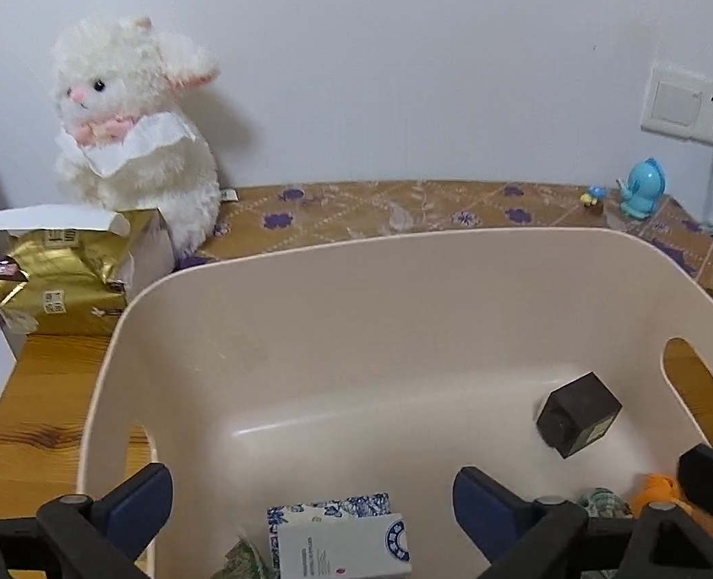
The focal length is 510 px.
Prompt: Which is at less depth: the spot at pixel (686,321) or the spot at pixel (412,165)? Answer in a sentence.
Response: The spot at pixel (686,321) sits closer.

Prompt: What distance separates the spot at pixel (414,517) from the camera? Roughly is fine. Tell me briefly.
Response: Close to 26 centimetres.

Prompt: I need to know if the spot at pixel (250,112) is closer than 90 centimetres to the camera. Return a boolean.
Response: True

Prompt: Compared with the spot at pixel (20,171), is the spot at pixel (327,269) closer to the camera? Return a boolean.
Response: True

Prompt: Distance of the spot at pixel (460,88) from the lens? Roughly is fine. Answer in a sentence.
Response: It's roughly 51 centimetres from the lens.

